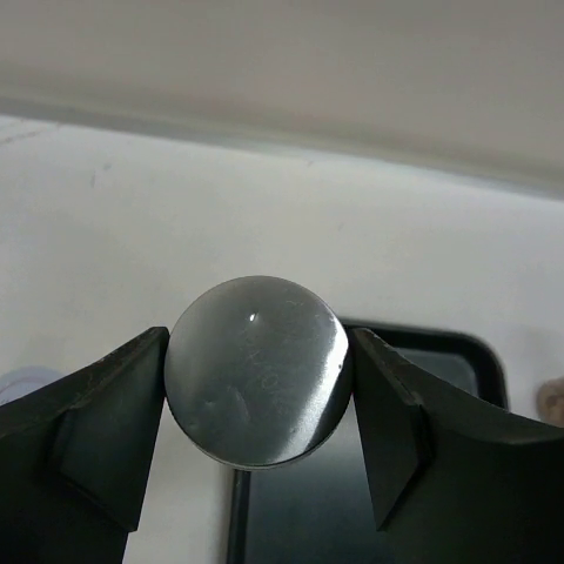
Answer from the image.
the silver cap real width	5 cm
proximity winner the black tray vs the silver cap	The silver cap
